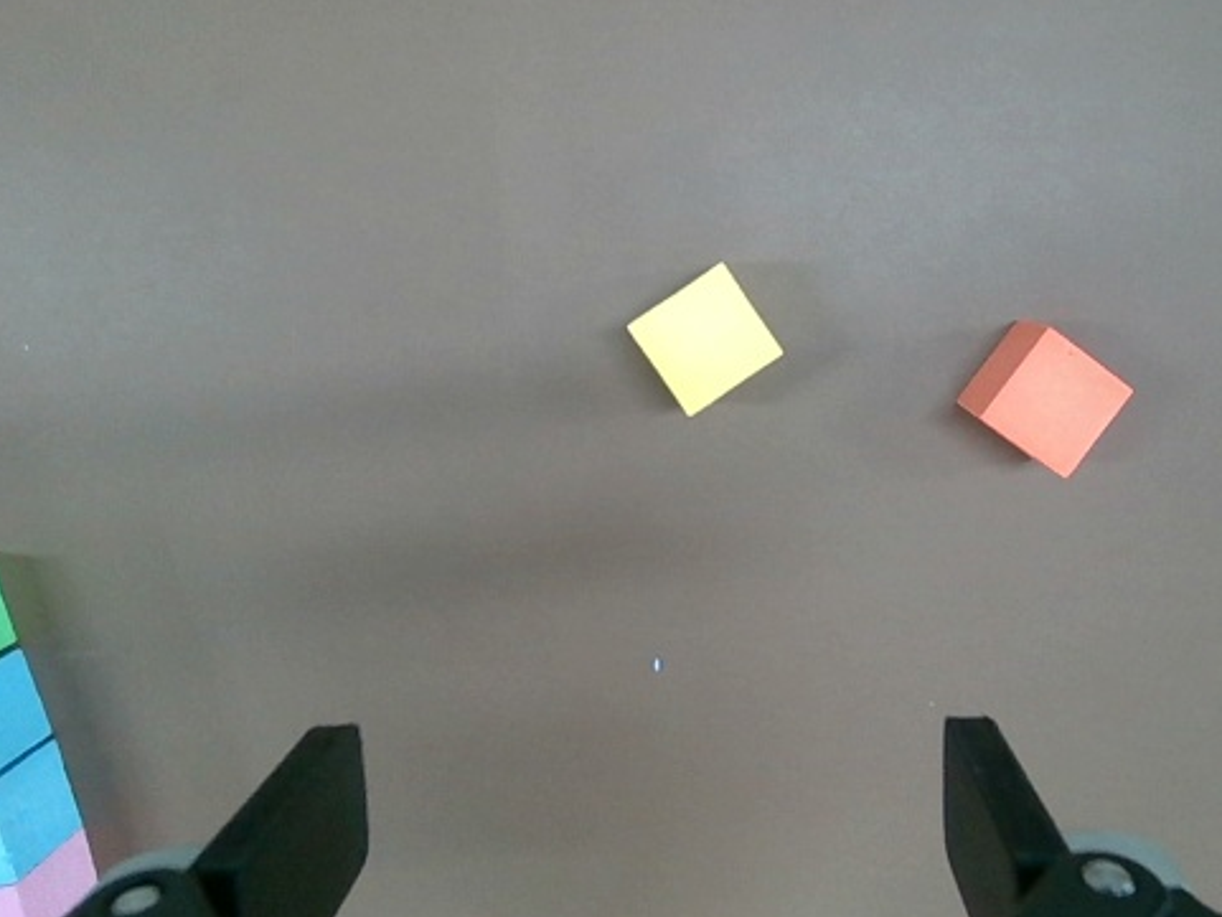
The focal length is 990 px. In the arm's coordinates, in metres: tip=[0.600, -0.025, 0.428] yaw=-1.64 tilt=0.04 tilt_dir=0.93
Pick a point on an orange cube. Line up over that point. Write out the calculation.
Orange cube: pixel (1042, 400)
Going straight down, the gripper lands at: (718, 410)
Offset right in the image ≈ 0.179 m
Offset up in the image ≈ 0.010 m
Image right, in the arm's axes = (cos(yaw), sin(yaw)) = (cos(-1.64), sin(-1.64)) = (-0.069, -0.998)
Image up, in the arm's axes = (-sin(yaw), cos(yaw)) = (0.998, -0.069)
Move = offset right · image right + offset up · image up = 0.179 · (-0.069, -0.998) + 0.010 · (0.998, -0.069) = (-0.002, -0.179) m
Target = tip + move = (0.600, -0.025) + (-0.002, -0.179) = (0.598, -0.204) m
Distance to move = √((-0.002)² + (-0.179)²) = 0.179 m
Lined up to begin with (within 0.02 m)? 0.179 ≥ 0.02, so no
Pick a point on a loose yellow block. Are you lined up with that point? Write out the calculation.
Loose yellow block: pixel (705, 336)
Going straight down, the gripper lands at: (718, 410)
Offset right in the image ≈ -0.005 m
Offset up in the image ≈ 0.049 m
Image right, in the arm's axes = (cos(yaw), sin(yaw)) = (cos(-1.64), sin(-1.64)) = (-0.069, -0.998)
Image up, in the arm's axes = (-sin(yaw), cos(yaw)) = (0.998, -0.069)
Move = offset right · image right + offset up · image up = -0.005 · (-0.069, -0.998) + 0.049 · (0.998, -0.069) = (0.049, 0.002) m
Target = tip + move = (0.600, -0.025) + (0.049, 0.002) = (0.649, -0.023) m
Distance to move = √(0.049² + 0.002²) = 0.049 m
Lined up (within 0.02 m)? 0.049 ≥ 0.02, so no
